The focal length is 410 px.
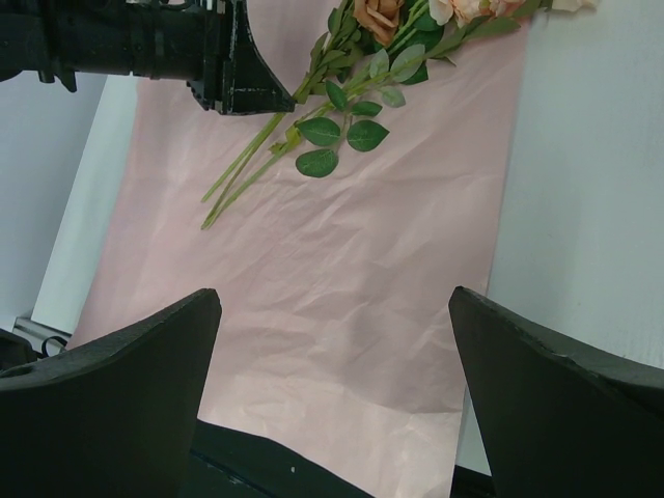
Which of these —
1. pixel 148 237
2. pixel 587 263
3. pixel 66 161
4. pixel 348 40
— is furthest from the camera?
pixel 66 161

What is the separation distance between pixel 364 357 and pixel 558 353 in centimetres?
26.3

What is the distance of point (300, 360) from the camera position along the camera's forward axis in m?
0.368

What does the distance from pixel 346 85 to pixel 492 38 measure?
140 mm

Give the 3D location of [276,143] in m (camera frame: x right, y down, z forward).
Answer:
(-0.070, -0.125, 0.469)

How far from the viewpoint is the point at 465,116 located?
352 mm

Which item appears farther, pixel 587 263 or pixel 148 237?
pixel 148 237

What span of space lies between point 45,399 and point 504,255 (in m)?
0.299

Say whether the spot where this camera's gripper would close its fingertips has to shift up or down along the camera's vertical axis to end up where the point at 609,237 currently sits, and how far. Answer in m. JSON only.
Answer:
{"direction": "up", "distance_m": 0.026}

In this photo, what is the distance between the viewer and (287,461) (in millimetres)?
362

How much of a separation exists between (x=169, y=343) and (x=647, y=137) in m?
0.322

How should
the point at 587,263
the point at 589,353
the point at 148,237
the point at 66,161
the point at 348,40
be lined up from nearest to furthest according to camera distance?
the point at 589,353, the point at 587,263, the point at 348,40, the point at 148,237, the point at 66,161

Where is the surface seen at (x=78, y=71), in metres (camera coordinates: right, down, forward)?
(-0.203, -0.141, 0.315)

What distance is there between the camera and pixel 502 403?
0.341ft

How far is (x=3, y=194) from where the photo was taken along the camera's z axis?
0.694 m

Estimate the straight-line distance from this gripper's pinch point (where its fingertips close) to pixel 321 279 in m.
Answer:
0.236

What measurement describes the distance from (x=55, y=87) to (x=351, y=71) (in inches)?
25.11

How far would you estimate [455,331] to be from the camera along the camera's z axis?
144 millimetres

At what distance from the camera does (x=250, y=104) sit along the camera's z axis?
0.390 m

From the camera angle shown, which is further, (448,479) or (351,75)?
(351,75)

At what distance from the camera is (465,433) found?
0.291 meters

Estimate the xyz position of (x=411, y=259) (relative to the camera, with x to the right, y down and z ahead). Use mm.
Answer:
(63, 7, 343)

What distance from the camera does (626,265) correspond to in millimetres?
262

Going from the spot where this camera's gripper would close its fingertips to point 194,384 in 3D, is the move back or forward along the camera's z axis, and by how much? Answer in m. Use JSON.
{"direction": "back", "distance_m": 0.026}

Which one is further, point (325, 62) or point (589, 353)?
point (325, 62)

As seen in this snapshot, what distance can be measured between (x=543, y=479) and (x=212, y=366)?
1.271 ft

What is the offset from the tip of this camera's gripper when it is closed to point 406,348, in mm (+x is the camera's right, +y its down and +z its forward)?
(56, 60, 173)
